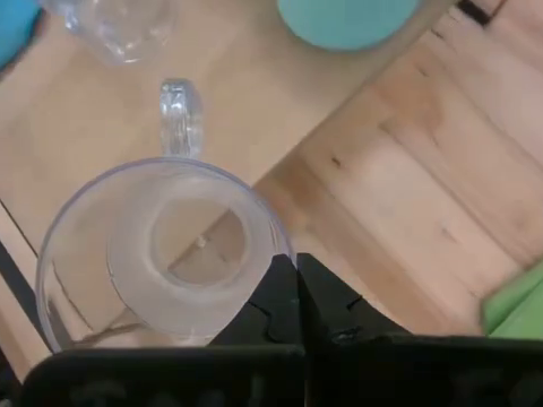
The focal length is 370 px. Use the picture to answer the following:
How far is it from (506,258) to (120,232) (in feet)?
1.047

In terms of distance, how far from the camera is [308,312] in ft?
0.265

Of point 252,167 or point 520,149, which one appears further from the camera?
point 520,149

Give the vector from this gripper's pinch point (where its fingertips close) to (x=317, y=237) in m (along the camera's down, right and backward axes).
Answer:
(0.014, 0.039, -0.251)

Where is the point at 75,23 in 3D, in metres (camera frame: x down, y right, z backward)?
(-0.135, -0.147, -0.266)

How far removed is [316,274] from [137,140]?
19.3 centimetres

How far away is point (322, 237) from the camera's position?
1.181ft

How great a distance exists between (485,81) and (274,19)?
0.229m

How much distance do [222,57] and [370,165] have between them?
7.31 inches

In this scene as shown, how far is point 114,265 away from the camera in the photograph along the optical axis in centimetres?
15.7

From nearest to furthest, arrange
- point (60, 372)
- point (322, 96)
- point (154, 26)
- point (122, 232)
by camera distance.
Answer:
point (60, 372)
point (122, 232)
point (322, 96)
point (154, 26)

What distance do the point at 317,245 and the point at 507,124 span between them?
20.4 cm

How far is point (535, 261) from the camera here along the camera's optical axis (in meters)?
0.323

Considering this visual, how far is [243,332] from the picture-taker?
0.062 m

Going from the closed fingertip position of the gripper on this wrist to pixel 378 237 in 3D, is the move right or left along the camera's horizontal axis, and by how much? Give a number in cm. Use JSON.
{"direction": "right", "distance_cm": 9.5}

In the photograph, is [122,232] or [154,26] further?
[154,26]

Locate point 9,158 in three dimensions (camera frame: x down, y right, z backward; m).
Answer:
(-0.033, -0.195, -0.263)

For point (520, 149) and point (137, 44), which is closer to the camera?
point (137, 44)

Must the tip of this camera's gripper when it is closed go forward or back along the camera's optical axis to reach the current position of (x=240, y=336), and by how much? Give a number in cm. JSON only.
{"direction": "back", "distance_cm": 4.9}

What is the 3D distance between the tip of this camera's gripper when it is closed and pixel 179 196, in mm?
77

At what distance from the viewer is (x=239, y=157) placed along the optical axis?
0.745 feet

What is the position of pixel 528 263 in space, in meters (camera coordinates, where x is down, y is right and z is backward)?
(0.052, 0.220, -0.324)

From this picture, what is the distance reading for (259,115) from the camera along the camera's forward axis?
22.9 centimetres

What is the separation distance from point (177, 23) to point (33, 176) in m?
0.150

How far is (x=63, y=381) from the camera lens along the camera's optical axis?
3.5 centimetres

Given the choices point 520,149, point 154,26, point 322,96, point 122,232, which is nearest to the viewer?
point 122,232

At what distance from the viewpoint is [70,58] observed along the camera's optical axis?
0.870 feet
